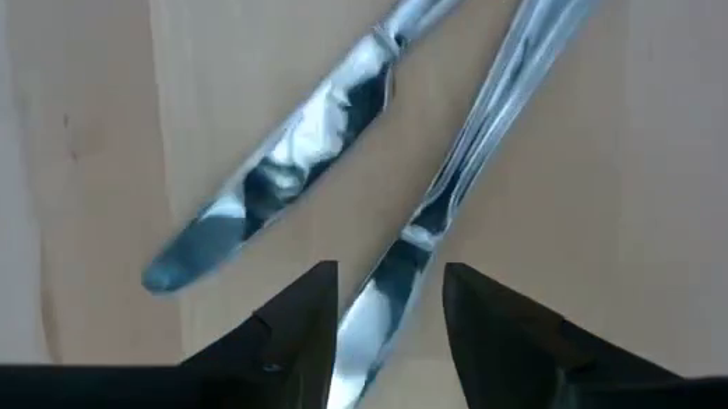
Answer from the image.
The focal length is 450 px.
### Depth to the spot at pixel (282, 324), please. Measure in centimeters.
7.2 cm

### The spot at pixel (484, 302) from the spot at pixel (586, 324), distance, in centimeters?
9.6 cm

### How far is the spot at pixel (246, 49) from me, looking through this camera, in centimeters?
14.8 cm

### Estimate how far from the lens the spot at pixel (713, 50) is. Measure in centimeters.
14.4 cm

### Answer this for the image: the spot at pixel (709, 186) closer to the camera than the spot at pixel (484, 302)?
no

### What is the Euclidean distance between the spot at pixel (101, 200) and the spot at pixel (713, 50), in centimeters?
20.7 cm

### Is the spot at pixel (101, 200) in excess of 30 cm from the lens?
no

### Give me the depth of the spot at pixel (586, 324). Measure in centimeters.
15.8 cm

